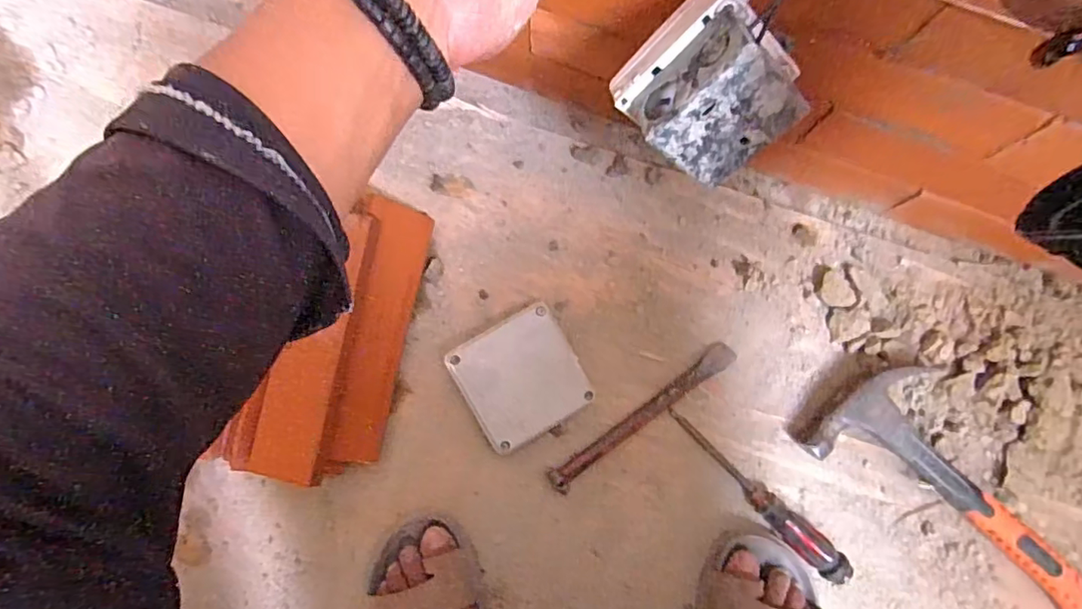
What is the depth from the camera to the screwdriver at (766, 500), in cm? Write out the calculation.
Edge pixels: (670, 415), (849, 580)
Real size across the line of sight ≈ 22.2 cm
Apparent size = √((849 − 670)² + (580 − 415)²) = 243 px
Focal length ≈ 560 px
Depth = focal length × real size / apparent size = 560 × 22.2 / 243 = 51.2 cm
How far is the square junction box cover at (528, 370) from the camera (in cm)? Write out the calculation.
Edge pixels: (490, 326), (550, 432)
Real size across the line of sight ≈ 10.9 cm
Apparent size = √((550 − 490)² + (432 − 326)²) = 122 px
Depth = focal length × real size / apparent size = 560 × 10.9 / 122 = 50.0 cm
